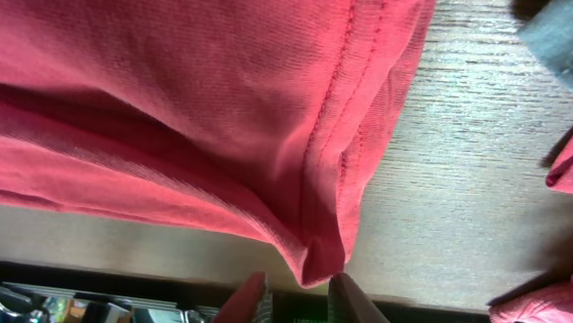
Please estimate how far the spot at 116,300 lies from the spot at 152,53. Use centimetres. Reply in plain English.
Roughly 37.6 cm.
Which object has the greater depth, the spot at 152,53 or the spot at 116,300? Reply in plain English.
It would be the spot at 116,300.
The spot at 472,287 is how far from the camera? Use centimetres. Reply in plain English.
Close to 24.0 cm.
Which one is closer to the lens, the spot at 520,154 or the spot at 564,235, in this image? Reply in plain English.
Closer: the spot at 520,154
